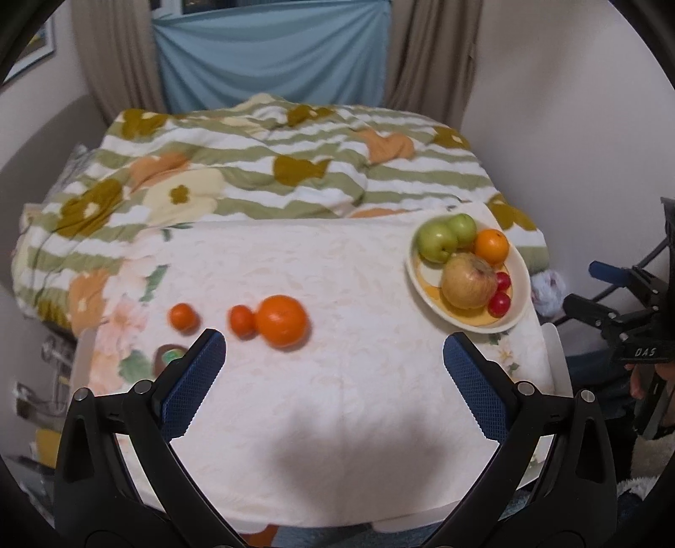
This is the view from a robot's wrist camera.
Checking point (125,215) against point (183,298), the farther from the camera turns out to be point (125,215).
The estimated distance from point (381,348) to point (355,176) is 54.2 cm.
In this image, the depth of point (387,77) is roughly 113.1 cm.
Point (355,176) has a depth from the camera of 70.9 cm.
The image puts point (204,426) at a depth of 21.2 cm.
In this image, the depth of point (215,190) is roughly 69.1 cm.
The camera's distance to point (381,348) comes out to 28.1 cm.
